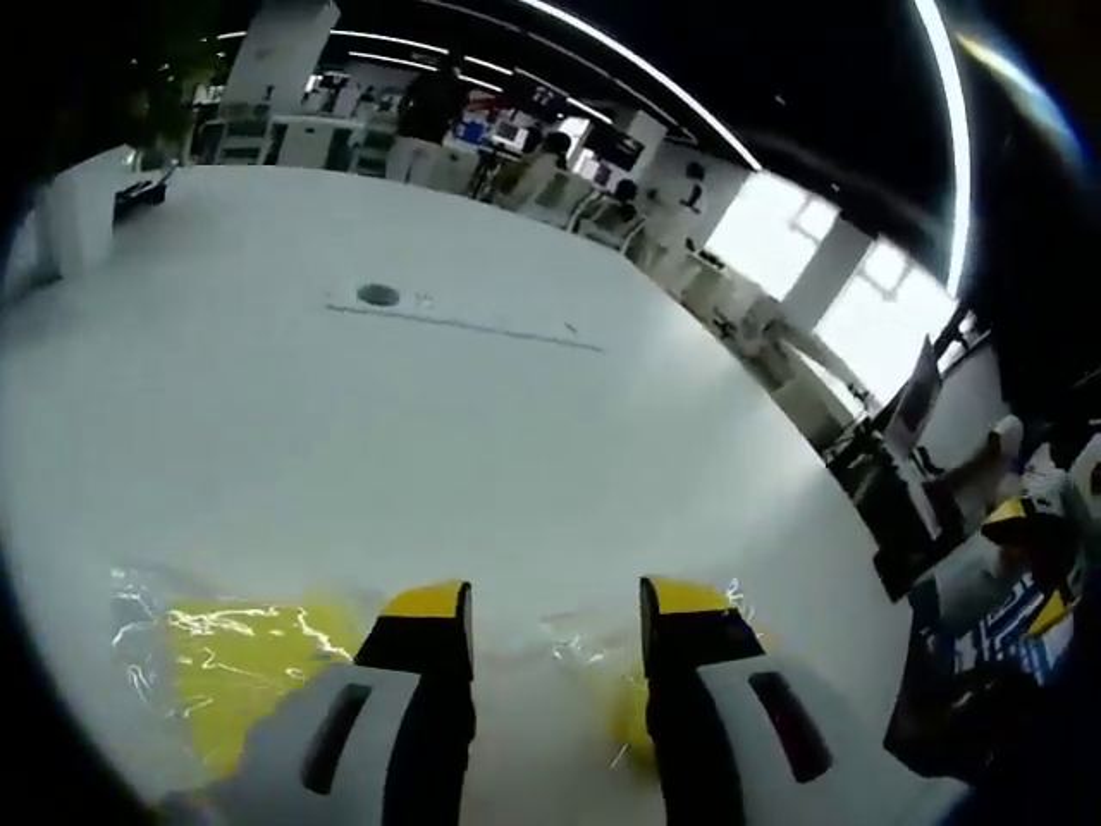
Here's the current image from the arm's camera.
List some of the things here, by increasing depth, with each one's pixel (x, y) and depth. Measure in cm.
- yellow plastic packet: [601, 646], 15.8 cm
- white office chair: [370, 155], 195.9 cm
- white office chair: [558, 203], 223.6 cm
- computer monitor: [511, 136], 252.1 cm
- computer monitor: [611, 145], 276.3 cm
- white office chair: [602, 222], 277.0 cm

